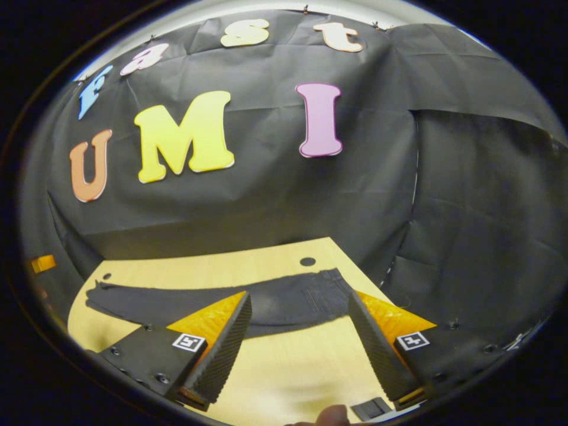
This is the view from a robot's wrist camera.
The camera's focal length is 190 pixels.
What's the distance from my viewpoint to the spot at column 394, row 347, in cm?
5.8cm.
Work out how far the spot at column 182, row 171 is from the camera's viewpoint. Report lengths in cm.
55.1cm.
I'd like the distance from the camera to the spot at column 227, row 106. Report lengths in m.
0.498m.
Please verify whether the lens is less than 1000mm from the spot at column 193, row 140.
Yes.
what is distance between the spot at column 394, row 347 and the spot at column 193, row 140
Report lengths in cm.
66.4cm.
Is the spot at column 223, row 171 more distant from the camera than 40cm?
Yes.
